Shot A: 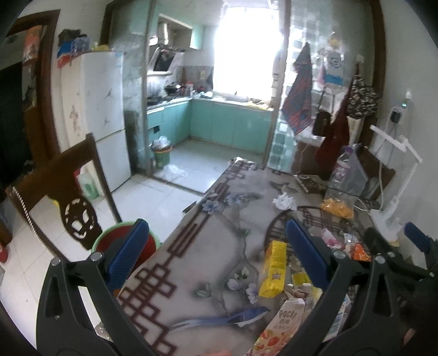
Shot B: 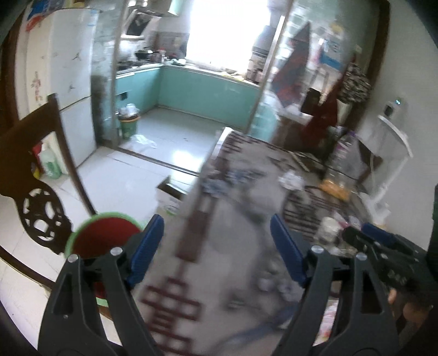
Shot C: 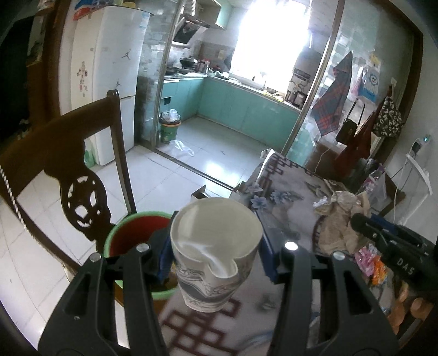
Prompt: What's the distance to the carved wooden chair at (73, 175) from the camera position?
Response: Approx. 1.0 ft

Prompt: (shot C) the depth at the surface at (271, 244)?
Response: Approx. 0.3 ft

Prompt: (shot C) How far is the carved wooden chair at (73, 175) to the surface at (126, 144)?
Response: Approx. 4.8 ft

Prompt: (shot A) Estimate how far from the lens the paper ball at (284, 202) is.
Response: Approx. 1.8 ft

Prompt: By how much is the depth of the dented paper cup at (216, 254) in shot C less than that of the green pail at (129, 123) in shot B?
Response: 5.1 ft

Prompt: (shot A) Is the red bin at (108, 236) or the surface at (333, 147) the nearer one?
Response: The red bin at (108, 236)

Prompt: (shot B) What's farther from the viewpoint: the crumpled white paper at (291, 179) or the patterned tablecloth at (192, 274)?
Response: The crumpled white paper

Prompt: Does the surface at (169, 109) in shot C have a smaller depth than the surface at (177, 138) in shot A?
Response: Yes

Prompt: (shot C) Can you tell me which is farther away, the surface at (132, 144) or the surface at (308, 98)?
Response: The surface at (132, 144)

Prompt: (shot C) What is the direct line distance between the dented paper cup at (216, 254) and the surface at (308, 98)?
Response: Approx. 4.0 ft

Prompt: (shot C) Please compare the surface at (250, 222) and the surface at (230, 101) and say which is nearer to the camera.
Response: The surface at (250, 222)

